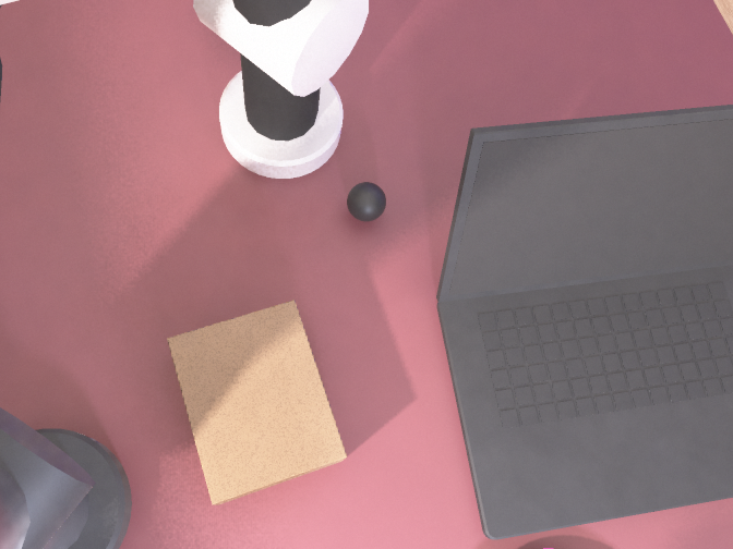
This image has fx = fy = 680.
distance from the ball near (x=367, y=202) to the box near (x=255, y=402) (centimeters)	22.4
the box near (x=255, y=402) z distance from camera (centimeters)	57.1
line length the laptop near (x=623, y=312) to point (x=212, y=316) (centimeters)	40.7
